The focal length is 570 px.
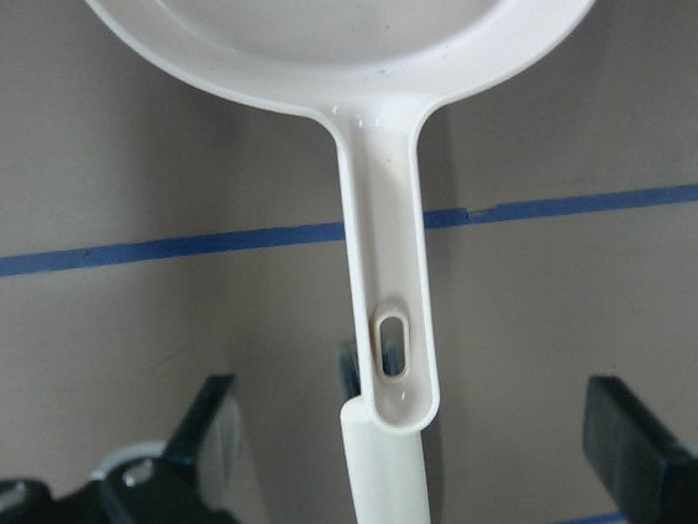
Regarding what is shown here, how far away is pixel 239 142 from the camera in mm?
283

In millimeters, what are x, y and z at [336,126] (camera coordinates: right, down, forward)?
(-5, -56, 236)

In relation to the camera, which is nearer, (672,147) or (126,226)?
(126,226)

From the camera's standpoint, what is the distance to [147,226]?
0.288 m

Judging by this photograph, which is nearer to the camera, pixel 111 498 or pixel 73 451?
pixel 111 498

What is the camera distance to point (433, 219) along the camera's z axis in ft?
1.010

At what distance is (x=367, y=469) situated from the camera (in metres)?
0.283

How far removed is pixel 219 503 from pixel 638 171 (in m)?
0.292

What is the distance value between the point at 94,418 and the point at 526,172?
0.880 feet

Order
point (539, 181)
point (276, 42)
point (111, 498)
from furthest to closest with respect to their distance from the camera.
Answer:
point (539, 181), point (276, 42), point (111, 498)

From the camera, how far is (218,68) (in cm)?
24.5

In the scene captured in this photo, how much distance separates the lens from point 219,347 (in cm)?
31.0

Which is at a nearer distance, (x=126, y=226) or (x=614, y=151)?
(x=126, y=226)

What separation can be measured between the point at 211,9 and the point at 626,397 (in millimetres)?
229

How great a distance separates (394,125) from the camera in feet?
0.770

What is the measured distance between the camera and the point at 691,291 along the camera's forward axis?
0.342 m

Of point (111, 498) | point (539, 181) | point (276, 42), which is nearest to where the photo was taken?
point (111, 498)

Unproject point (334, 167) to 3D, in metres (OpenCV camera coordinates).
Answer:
(-0.008, -0.048, 0.293)

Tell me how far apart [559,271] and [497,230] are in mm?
47

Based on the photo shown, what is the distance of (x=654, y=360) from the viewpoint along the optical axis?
351 mm

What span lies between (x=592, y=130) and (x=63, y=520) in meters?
0.300

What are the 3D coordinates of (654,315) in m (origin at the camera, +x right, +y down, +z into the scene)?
(0.186, 0.033, 0.343)

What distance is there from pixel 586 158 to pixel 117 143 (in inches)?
9.58
